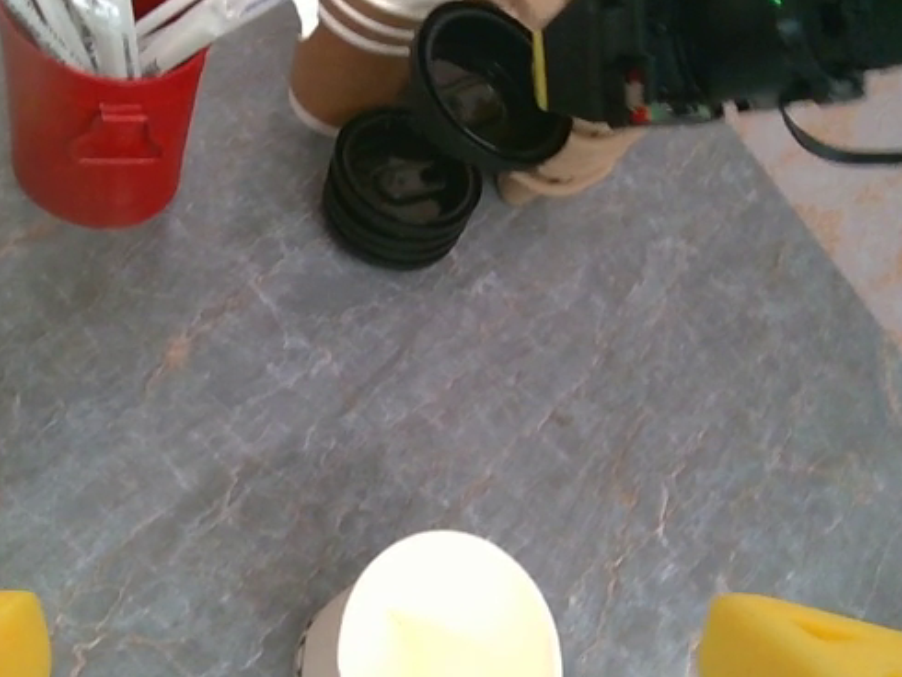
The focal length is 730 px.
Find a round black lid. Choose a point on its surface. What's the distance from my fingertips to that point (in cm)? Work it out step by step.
Where the fingertips would meet: at (372, 626), depth ≈ 9.4 cm
Round black lid: at (472, 85), depth ≈ 35.7 cm
Forward = object depth − fingertip depth = 35.7 − 9.4 = 26.3 cm
Right of the fingertips ≈ 5.3 cm
Down from the fingertips ≈ -17.0 cm
Distance = √(forward² + right² + down²) = √(26.3² + 5.3² + (-17.0)²) = 31.8 cm
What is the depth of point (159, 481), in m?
0.357
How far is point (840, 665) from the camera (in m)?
0.071
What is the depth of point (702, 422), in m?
0.497
